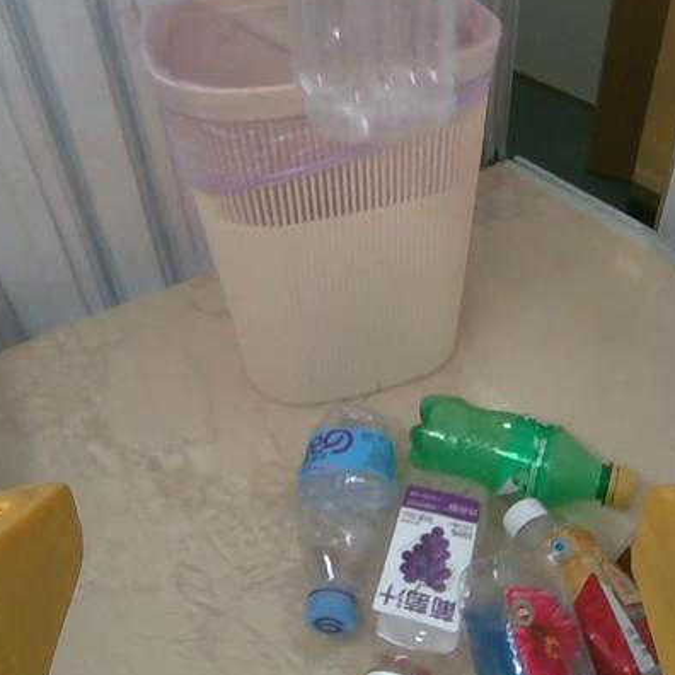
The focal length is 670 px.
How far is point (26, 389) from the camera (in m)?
0.63
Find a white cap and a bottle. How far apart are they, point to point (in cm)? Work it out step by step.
White cap: pixel (524, 512), depth ≈ 45.1 cm
Bottle: pixel (346, 474), depth ≈ 47.6 cm
Gap across the image ≈ 12.1 cm
Depth gap = 47.6 − 45.1 = 2.5 cm
Total distance = √(gap across the image² + depth gap²) = √(12.1² + 2.5²) = 12.4 cm
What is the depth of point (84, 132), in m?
0.68
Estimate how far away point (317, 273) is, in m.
0.49
